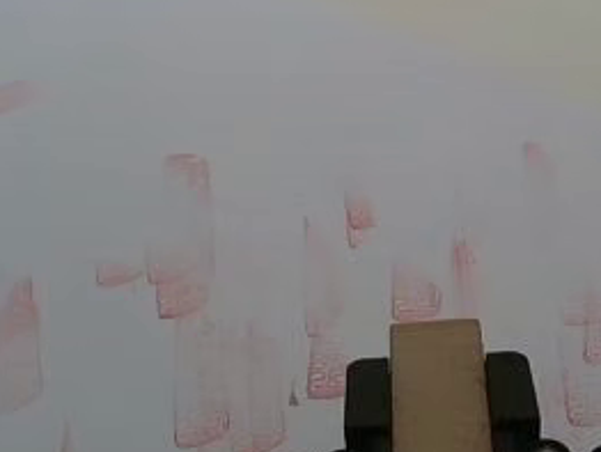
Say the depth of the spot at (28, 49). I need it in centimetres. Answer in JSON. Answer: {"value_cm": 30.9}
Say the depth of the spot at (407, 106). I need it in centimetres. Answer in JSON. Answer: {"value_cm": 27.4}
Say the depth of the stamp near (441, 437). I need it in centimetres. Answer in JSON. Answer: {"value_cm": 15.3}
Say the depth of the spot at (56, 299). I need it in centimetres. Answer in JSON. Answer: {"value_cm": 24.3}
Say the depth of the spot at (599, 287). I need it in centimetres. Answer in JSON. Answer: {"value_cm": 22.8}
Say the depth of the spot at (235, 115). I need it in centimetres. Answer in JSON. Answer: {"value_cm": 28.0}
